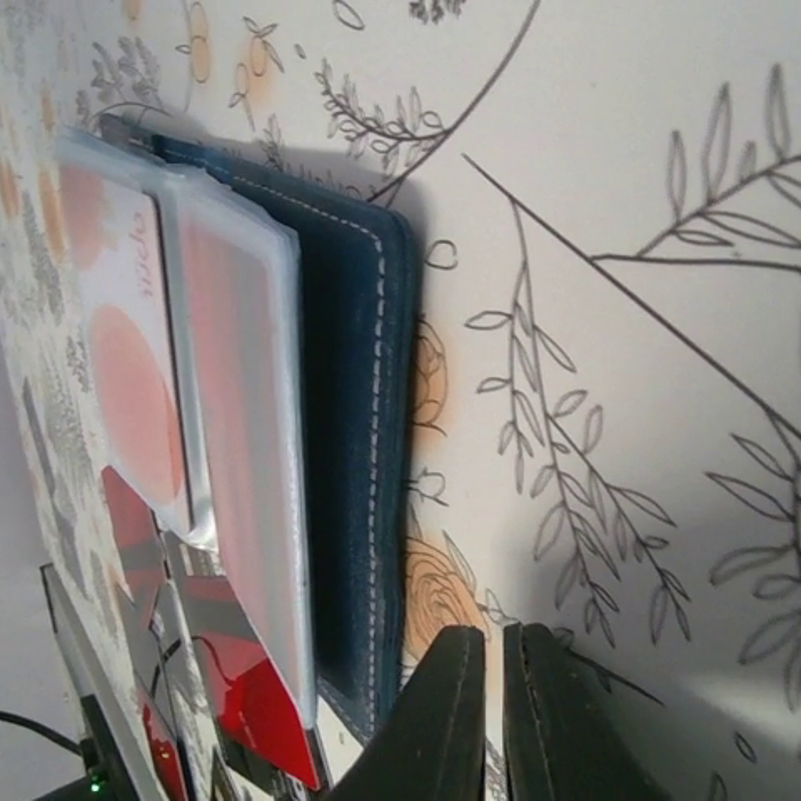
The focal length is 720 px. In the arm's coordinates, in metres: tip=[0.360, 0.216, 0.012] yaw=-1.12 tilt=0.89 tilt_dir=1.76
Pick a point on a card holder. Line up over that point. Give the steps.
Card holder: pixel (361, 262)
Spot straight below the gripper: (504, 661)
Offset right in the picture ≈ -0.025 m
Offset up in the picture ≈ 0.051 m
Picture right, in the arm's axes = (cos(yaw), sin(yaw)) = (cos(-1.12), sin(-1.12)) = (0.436, -0.900)
Picture up, in the arm's axes = (-sin(yaw), cos(yaw)) = (0.900, 0.436)
Move = offset right · picture right + offset up · picture up = -0.025 · (0.436, -0.900) + 0.051 · (0.900, 0.436) = (0.035, 0.045) m
Target = tip + move = (0.360, 0.216) + (0.035, 0.045) = (0.395, 0.261) m
Distance to move = √(0.035² + 0.045²) = 0.057 m
Lined up before the move (within 0.02 m)? 0.057 ≥ 0.02, so no
